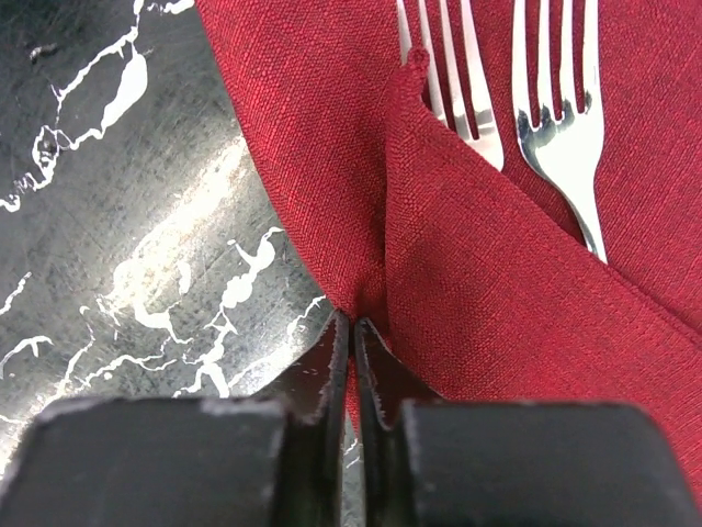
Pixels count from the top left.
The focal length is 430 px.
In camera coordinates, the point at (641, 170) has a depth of 13.3 centimeters.
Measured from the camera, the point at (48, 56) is 13.8 centimeters away.
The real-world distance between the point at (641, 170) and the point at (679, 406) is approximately 8.1 centimeters.
